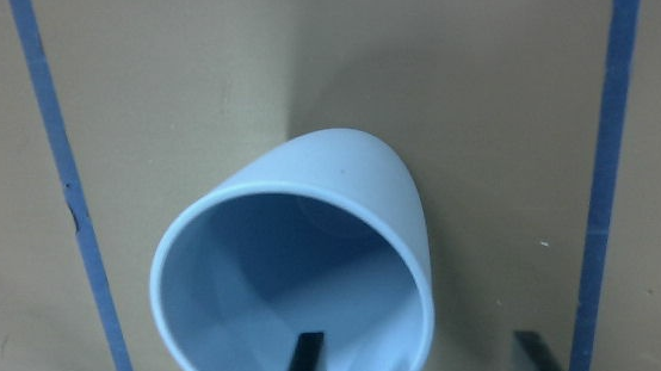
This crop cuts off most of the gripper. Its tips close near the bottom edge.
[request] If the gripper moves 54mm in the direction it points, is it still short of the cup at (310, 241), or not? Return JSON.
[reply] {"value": true}
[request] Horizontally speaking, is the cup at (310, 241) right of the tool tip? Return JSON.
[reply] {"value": false}
